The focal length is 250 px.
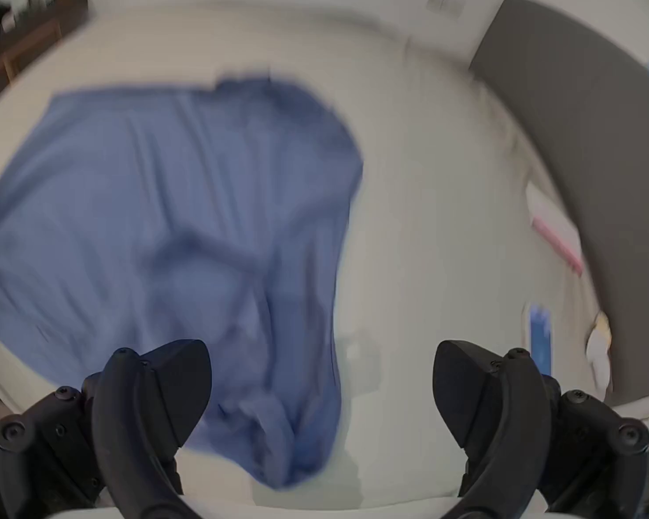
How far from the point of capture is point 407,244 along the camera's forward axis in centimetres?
30.6

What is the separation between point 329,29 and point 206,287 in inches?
36.77

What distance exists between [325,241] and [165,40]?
2.460ft

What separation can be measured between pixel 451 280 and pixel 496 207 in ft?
0.711

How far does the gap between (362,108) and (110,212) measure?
44.7 centimetres

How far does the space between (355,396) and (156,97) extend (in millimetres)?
535

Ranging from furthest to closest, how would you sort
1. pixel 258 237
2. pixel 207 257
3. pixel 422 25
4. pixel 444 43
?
pixel 444 43
pixel 422 25
pixel 258 237
pixel 207 257

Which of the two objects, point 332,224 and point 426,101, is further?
point 426,101

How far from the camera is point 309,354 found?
223 mm

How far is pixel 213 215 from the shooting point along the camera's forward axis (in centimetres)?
25.9

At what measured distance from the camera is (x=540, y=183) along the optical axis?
503 mm

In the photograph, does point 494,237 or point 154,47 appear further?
point 154,47

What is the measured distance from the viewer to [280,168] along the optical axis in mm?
300

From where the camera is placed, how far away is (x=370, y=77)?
1.602 ft

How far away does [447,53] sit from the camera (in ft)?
2.838

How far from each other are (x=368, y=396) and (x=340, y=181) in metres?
0.255

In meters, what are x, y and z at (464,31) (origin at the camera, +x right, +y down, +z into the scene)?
(0.699, -1.088, 0.732)

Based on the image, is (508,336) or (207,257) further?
(508,336)

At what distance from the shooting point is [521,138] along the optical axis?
595mm

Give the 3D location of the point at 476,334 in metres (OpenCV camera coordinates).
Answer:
(0.194, 0.101, 0.276)

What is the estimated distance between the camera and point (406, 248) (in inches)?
11.94

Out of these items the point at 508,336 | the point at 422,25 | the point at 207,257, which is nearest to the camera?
the point at 207,257

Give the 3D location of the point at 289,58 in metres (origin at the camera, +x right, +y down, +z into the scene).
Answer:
(-0.083, -0.461, 0.448)
